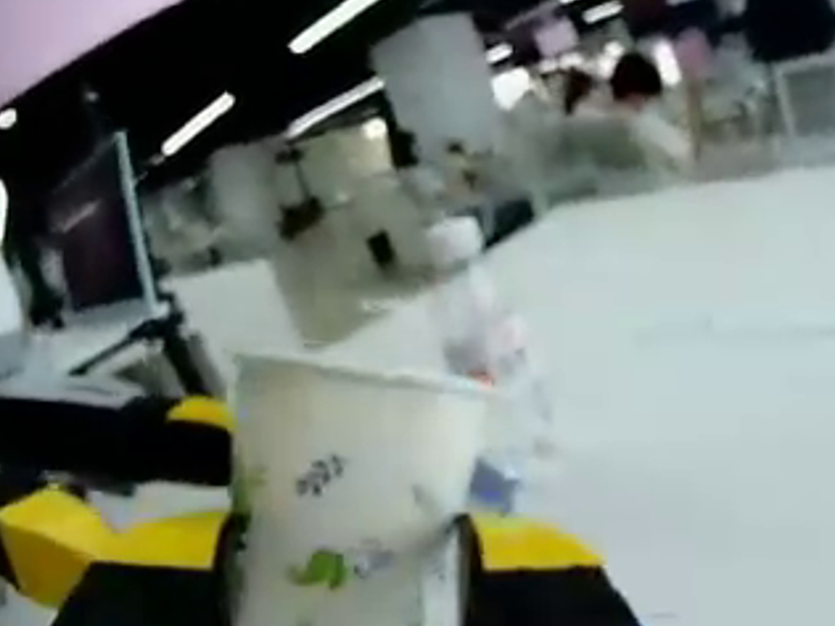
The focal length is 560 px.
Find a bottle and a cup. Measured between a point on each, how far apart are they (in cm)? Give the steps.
Bottle: at (484, 339), depth ≈ 33.3 cm
Cup: at (355, 458), depth ≈ 11.6 cm
Difference in the image plane ≈ 8.5 cm
Depth difference = 33.3 - 11.6 = 21.7 cm
Straight-line distance = √(difference in the image plane² + depth difference²) = √(8.5² + 21.7²) = 23.3 cm
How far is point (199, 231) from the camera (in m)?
5.537
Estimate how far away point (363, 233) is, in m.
5.191
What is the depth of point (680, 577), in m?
0.207
